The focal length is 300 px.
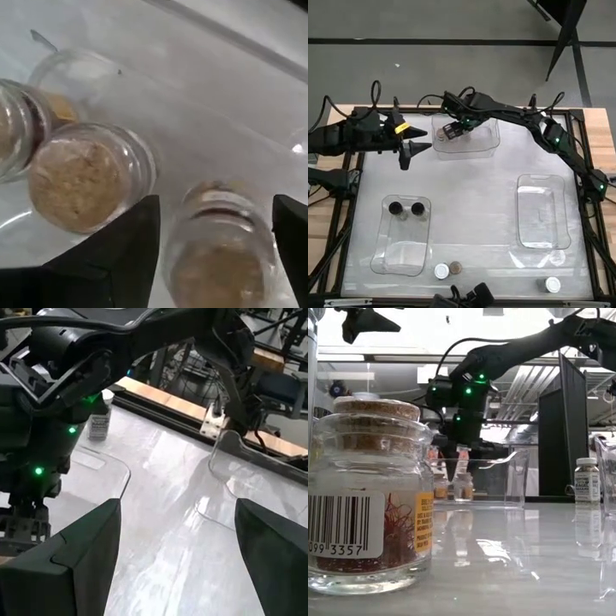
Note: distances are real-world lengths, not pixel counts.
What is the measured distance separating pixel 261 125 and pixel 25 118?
10.9cm

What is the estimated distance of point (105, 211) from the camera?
0.10m

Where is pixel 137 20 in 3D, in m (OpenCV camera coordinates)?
(-0.008, -0.069, 0.159)

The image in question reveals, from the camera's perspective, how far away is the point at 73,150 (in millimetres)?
99

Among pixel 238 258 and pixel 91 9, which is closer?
pixel 238 258

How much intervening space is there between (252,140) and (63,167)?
9.8 centimetres

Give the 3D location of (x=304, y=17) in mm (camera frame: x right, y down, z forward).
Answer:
(78, -71, 148)

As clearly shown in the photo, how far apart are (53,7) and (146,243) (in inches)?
5.40

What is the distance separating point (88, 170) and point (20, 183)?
0.09 metres

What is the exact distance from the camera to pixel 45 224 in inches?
6.69

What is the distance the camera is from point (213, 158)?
15.7 cm

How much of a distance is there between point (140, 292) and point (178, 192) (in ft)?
0.27

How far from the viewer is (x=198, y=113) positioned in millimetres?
157

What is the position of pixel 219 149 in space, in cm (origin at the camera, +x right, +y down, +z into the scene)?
(3.5, -0.2, 15.7)

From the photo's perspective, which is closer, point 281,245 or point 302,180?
point 281,245

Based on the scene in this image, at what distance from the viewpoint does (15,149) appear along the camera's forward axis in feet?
0.34

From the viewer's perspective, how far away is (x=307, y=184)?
15.2 cm

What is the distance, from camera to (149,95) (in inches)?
6.30

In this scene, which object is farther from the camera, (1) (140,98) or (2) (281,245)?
(1) (140,98)

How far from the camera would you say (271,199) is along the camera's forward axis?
0.15 meters

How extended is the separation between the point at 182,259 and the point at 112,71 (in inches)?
4.29
